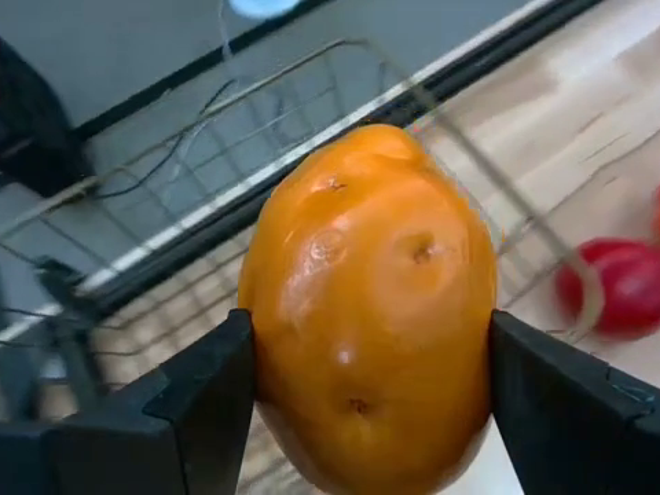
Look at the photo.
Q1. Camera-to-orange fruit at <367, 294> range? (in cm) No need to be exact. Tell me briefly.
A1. That's 9 cm.

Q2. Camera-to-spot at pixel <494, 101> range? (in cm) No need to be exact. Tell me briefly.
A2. That's 39 cm.

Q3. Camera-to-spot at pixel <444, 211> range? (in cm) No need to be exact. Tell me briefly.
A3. That's 9 cm.

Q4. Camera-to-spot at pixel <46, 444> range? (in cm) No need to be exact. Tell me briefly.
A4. That's 4 cm.

